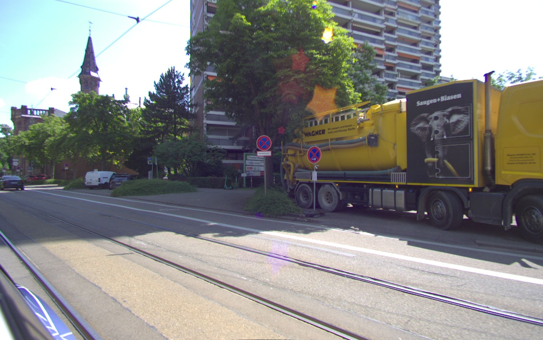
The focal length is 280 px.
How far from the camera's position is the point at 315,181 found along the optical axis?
11357 millimetres

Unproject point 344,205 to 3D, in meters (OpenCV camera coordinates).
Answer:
(2.91, 1.33, 10.67)

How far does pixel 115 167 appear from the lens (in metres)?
55.0

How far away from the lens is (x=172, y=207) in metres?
13.3

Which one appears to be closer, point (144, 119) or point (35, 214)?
point (35, 214)

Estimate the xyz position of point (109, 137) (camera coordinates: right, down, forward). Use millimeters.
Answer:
(-16546, -3207, 29495)

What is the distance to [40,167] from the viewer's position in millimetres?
53313

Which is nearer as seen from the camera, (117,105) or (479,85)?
(479,85)

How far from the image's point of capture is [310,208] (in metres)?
11.9

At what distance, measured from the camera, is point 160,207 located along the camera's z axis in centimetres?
1317

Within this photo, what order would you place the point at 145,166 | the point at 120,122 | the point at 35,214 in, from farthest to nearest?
the point at 145,166 → the point at 120,122 → the point at 35,214

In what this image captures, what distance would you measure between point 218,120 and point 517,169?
29491mm

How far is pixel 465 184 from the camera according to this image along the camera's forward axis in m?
7.11

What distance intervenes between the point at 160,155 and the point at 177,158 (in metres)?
2.02

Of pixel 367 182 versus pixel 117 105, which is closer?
pixel 367 182

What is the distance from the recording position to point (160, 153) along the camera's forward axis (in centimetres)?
2961

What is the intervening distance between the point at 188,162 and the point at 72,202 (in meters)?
15.5

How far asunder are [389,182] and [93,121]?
108 feet

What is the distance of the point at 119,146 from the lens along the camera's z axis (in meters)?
33.0

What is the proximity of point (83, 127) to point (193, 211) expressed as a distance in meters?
25.3

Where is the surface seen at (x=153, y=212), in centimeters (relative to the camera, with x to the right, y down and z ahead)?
(-440, 165, 1092)

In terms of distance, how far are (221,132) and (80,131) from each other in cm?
1563

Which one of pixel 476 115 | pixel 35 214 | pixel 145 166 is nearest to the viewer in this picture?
pixel 476 115
